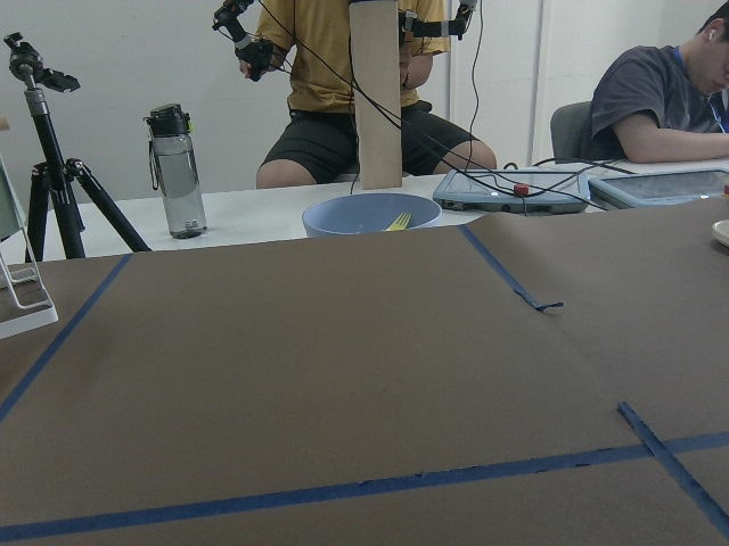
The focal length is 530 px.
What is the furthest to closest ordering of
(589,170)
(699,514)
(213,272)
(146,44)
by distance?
(146,44) → (589,170) → (213,272) → (699,514)

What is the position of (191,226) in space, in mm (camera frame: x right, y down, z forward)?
(-319, -91, 975)

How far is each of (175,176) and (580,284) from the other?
710mm

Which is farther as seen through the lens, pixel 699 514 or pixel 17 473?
pixel 17 473

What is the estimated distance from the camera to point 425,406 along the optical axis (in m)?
0.341

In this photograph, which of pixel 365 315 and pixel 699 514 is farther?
pixel 365 315

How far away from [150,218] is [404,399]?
0.907 m

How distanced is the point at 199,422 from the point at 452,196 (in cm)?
80.1

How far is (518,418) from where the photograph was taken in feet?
1.074

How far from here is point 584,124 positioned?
1459mm

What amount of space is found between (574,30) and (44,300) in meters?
2.566

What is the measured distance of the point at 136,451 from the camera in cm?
31.8

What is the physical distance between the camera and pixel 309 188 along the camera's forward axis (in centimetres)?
127.7

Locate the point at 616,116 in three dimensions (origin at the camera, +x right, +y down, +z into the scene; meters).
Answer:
(0.646, -0.410, 1.359)

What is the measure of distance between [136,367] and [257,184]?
3.288 ft

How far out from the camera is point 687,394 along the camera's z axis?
1.113ft

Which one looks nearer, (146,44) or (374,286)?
(374,286)

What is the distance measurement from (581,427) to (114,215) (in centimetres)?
72.3

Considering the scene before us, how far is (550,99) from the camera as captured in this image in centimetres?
251.9

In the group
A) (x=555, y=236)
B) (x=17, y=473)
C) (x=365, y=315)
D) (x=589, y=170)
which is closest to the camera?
(x=17, y=473)

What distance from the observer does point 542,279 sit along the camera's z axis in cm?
50.4

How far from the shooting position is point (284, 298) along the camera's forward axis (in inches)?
19.51

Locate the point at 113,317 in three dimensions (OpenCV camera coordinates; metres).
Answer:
(-0.227, 0.038, 0.477)
